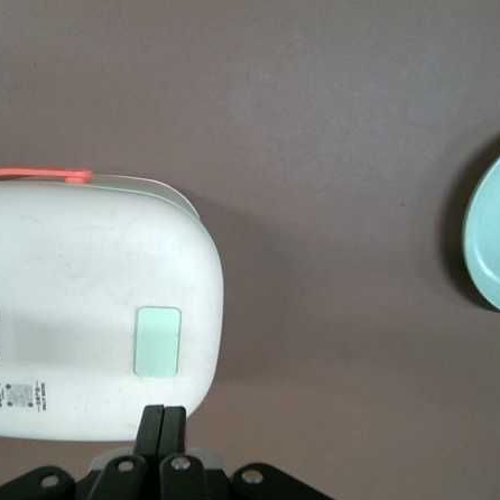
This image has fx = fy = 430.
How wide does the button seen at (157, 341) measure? 2.6 centimeters
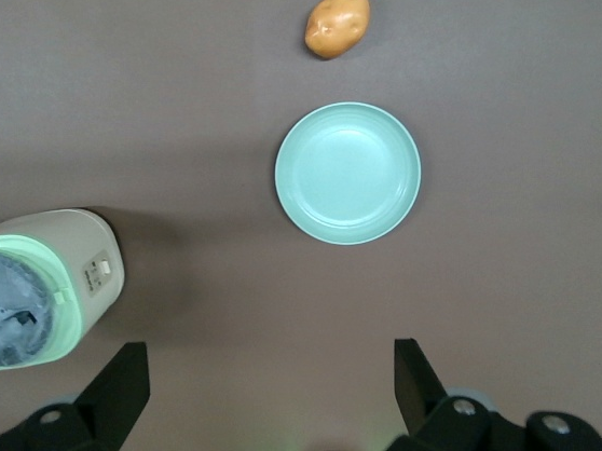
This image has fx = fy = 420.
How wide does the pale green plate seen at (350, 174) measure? 20.1 centimeters
